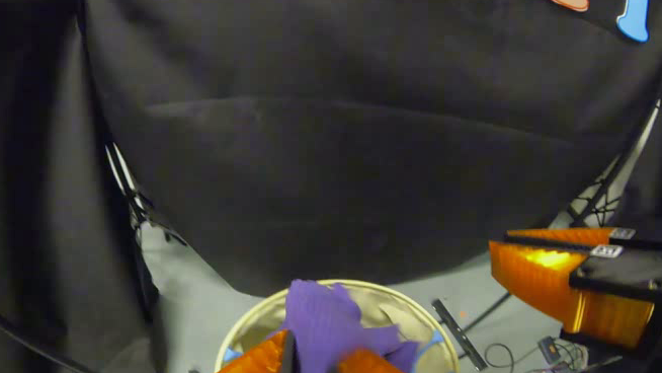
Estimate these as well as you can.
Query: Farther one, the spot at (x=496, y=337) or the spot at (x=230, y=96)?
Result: That's the spot at (x=496, y=337).
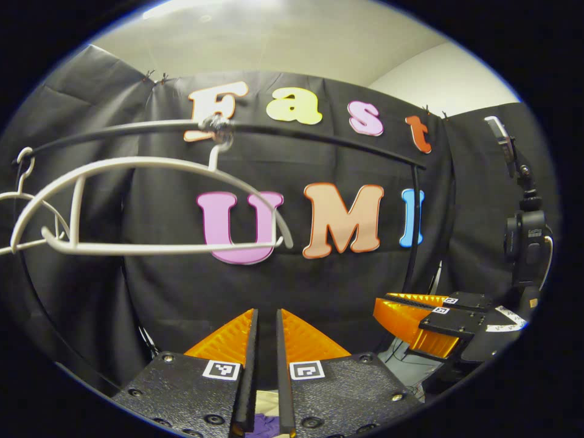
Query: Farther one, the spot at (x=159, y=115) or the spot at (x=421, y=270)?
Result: That's the spot at (x=421, y=270).
